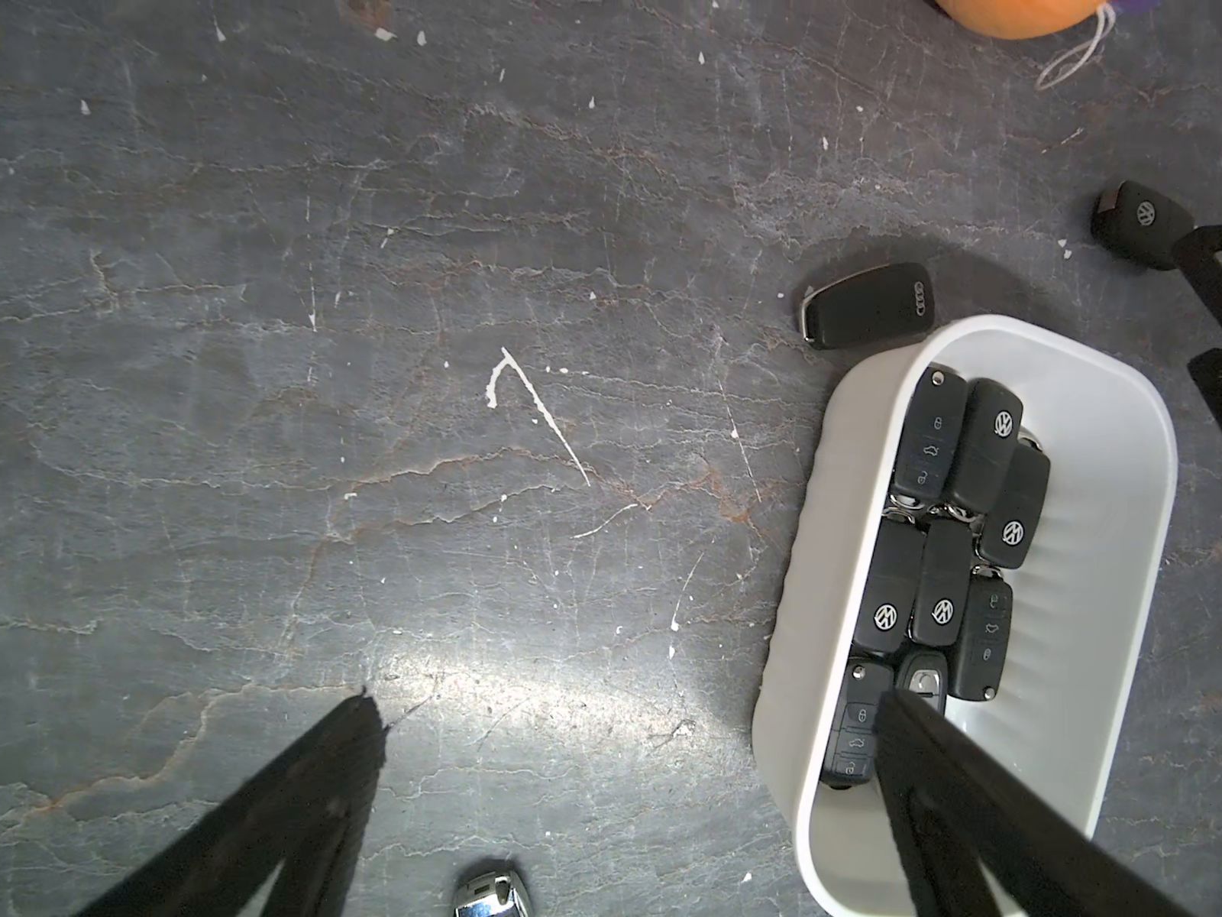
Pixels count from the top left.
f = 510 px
For this image, determine the depth of the storage box. Answer in millimetres. Number only. -> 230
How much does the Audi key near (868,307) measure along its longest side? Answer in millimetres. Number only. -> 68
Which is nearer in depth, the Audi key near (868,307) or the black VW car key near (1142,223)? -> Audi key
